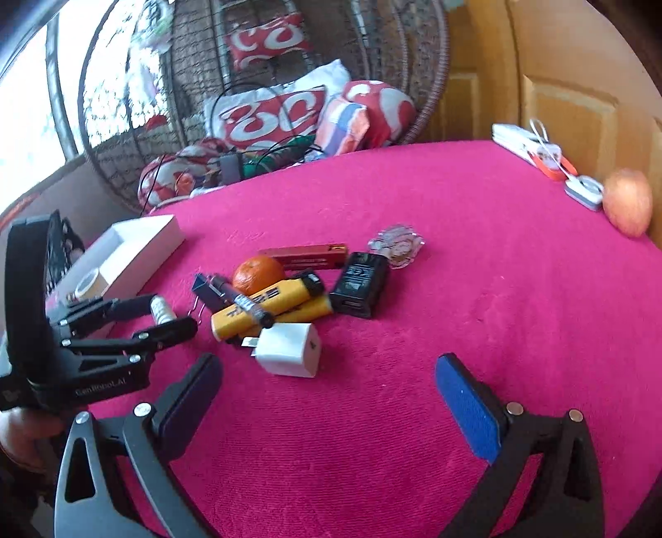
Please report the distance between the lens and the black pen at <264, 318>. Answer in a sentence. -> From where the picture was taken, the black pen at <264, 318> is about 4.8 inches away.
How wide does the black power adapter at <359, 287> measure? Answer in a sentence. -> A grasp on the black power adapter at <359, 287> requires a jaw opening of about 1.1 inches.
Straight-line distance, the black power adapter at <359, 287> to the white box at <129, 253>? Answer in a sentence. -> The 3D distance between the black power adapter at <359, 287> and the white box at <129, 253> comes to 16.1 inches.
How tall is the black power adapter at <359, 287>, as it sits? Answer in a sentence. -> In this pose, the height of the black power adapter at <359, 287> is 0.8 inches.
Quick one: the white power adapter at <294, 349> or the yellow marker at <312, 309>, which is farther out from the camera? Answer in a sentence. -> Between the white power adapter at <294, 349> and the yellow marker at <312, 309>, the one that lies farther from the camera is the yellow marker.
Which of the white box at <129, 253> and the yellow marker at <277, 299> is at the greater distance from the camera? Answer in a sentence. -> Of the white box at <129, 253> and the yellow marker at <277, 299>, the more remote from the camera is the white box.
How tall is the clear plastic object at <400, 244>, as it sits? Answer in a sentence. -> The clear plastic object at <400, 244> stands 1.0 inches high.
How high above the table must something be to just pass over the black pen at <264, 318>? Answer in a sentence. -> The top of the black pen at <264, 318> is 1.8 inches above the table.
